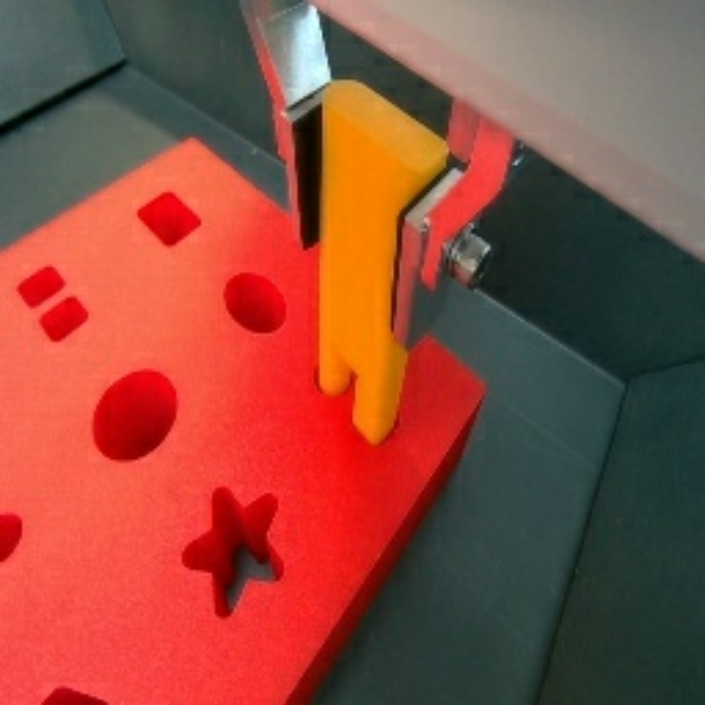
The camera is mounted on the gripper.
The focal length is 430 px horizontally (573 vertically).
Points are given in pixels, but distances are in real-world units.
[INFO] measured distance the point at column 152, row 464 to the point at column 86, row 337: 6.7 centimeters.
[INFO] the point at column 103, row 97 vs the point at column 651, row 340 farther: The point at column 103, row 97.
[INFO] the point at column 86, row 337 distance from viewpoint: 20.6 centimeters.
[INFO] measured depth of the point at column 260, row 279: 23.0 centimeters.
